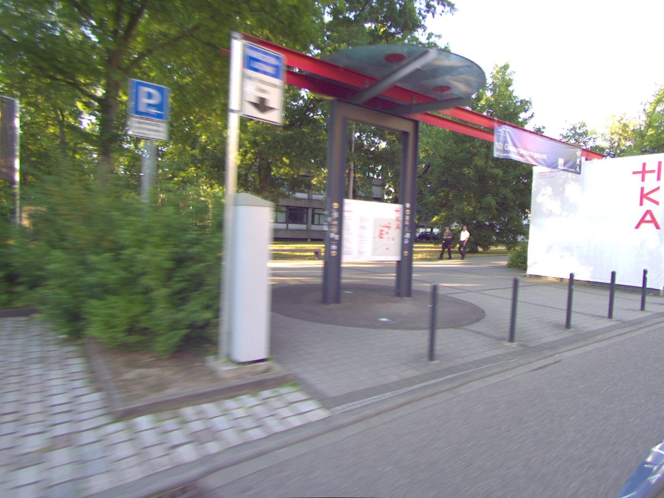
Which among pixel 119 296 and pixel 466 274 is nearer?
pixel 119 296

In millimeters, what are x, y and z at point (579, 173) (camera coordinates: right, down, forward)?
(8186, -2393, 13565)

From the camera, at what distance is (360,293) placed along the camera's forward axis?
9.22 meters

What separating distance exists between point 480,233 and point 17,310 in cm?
2573

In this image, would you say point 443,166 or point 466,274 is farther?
point 443,166

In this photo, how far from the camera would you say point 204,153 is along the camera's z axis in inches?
728

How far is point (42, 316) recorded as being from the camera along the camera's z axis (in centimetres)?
488

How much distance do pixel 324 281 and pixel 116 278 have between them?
14.1ft

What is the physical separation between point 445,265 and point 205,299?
43.0 ft

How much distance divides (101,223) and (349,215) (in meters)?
4.69

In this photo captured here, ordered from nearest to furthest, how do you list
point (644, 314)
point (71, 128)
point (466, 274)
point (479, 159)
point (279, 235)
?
1. point (71, 128)
2. point (644, 314)
3. point (466, 274)
4. point (479, 159)
5. point (279, 235)

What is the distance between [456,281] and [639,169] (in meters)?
6.33

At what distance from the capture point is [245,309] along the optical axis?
23.2 ft

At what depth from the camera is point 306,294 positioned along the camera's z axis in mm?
8693

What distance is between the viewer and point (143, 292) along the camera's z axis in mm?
4560

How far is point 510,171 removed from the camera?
25.6m

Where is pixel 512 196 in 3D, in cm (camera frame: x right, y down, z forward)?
(1154, -325, 2618)

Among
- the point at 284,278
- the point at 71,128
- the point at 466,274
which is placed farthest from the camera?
the point at 466,274

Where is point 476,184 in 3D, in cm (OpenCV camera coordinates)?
(972, -422, 2762)

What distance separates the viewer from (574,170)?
44.7 feet

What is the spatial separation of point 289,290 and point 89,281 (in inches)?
192

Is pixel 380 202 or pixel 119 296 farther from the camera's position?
pixel 380 202

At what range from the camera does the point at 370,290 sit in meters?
9.64
